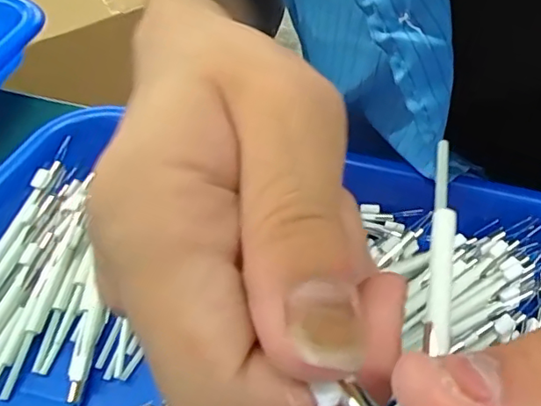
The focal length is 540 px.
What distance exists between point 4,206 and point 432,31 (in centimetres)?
18.5

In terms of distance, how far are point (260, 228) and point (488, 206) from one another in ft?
0.499

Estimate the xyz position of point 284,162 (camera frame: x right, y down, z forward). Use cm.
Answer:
(0.4, -0.8, 11.0)

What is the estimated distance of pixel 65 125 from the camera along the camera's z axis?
268mm

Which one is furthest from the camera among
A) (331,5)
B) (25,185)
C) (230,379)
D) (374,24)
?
(25,185)

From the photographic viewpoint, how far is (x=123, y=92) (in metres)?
1.180

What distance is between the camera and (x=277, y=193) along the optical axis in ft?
0.352

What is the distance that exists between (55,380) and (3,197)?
0.080 metres

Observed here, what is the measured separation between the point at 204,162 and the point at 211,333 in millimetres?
35

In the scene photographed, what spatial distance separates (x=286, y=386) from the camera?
9.1cm

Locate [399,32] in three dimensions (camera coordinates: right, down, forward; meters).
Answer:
(0.044, -0.058, 0.176)

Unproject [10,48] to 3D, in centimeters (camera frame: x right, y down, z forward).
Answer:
(-12.6, -7.9, 31.1)

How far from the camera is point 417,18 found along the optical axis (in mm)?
172

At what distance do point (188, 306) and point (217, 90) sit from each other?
0.164 feet

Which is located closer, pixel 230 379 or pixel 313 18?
pixel 230 379

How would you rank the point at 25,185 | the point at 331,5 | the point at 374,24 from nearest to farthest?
the point at 374,24, the point at 331,5, the point at 25,185

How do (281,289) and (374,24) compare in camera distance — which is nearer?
(281,289)

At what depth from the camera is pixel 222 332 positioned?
0.096 metres

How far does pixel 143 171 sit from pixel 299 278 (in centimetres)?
3.7

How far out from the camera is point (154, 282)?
0.336 ft

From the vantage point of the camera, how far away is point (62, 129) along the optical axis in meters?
0.267

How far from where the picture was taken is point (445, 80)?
7.32 inches
